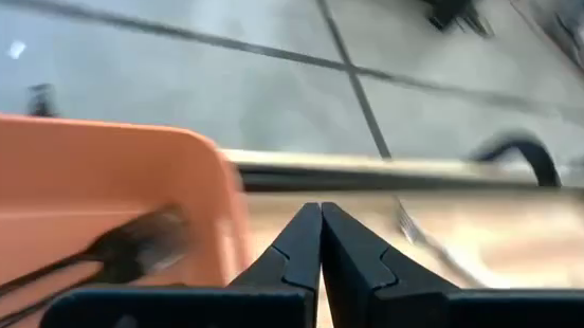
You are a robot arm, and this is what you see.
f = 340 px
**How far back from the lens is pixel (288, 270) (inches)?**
2.5

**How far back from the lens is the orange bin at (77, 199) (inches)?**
8.8

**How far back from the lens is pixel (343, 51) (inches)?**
86.6

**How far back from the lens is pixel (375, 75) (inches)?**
87.4

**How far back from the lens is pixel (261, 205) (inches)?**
11.7

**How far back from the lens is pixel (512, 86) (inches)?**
125.1

